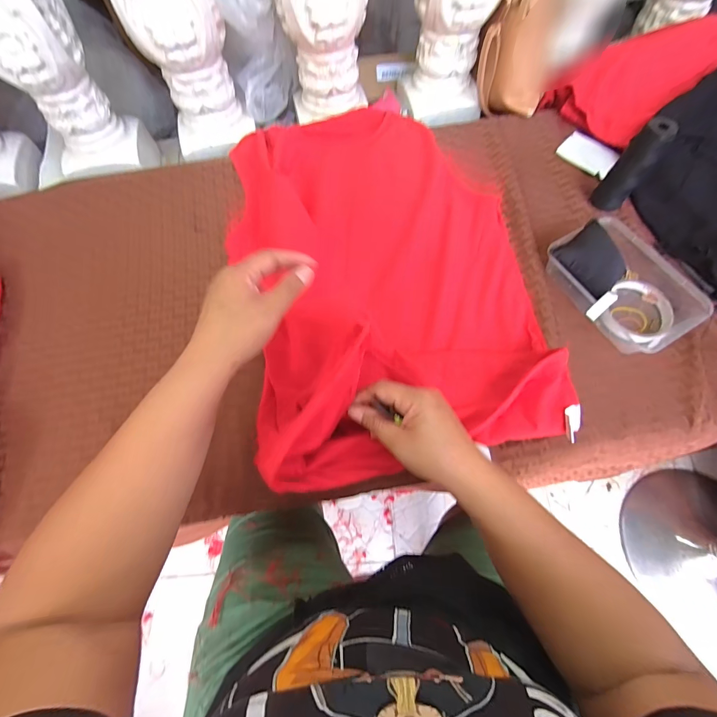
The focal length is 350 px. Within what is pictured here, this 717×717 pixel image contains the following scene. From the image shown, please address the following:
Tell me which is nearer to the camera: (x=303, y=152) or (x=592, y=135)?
(x=303, y=152)

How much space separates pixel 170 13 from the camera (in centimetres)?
44.5

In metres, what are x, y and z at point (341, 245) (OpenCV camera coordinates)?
(-0.022, -0.148, 0.464)

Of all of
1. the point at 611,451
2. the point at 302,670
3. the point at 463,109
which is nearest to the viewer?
the point at 302,670

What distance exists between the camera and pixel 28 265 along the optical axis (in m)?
0.47

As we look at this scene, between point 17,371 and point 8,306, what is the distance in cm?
10.1

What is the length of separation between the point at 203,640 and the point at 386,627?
26.3 centimetres

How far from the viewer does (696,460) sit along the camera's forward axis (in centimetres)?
101.8

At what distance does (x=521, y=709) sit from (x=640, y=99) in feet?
2.52

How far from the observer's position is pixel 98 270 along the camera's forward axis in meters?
0.46

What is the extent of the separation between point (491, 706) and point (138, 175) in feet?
2.35

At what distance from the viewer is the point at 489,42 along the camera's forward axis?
21.58 inches

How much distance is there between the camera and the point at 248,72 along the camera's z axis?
566mm

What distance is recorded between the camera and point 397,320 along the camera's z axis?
430 mm

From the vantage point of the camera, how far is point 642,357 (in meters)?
0.43

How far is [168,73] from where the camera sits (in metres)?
0.52

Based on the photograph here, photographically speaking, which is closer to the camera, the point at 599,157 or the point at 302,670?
the point at 302,670

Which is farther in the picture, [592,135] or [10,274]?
[592,135]

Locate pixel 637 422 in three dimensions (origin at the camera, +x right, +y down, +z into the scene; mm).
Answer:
(317, 73, 400)

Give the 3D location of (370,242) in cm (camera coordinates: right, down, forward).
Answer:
(1.6, -15.5, 47.3)

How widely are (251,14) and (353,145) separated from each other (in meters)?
0.20

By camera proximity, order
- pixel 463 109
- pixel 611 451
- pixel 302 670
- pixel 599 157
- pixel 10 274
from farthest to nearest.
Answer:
pixel 463 109 > pixel 599 157 > pixel 10 274 > pixel 611 451 > pixel 302 670

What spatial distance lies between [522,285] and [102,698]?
52.4cm
